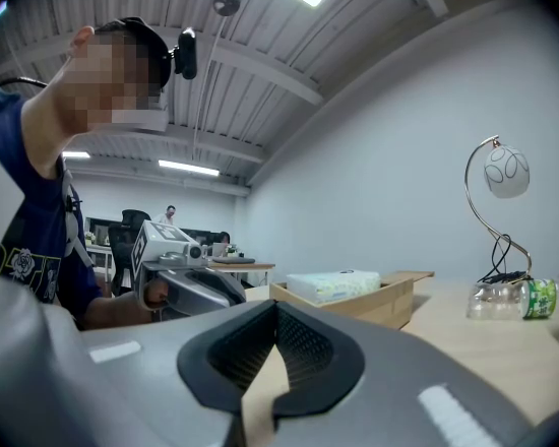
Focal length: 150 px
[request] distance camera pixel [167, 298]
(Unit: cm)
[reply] Pixel [167, 298] sits about 15 cm away.
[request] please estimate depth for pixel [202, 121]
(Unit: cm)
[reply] Roughly 219 cm from the viewpoint.
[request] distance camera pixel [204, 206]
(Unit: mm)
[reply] I'd estimate 3873 mm.
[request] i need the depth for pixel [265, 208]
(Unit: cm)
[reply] Pixel [265, 208] sits about 293 cm away.
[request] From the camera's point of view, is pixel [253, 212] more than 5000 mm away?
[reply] no
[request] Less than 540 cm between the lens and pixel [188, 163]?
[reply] yes
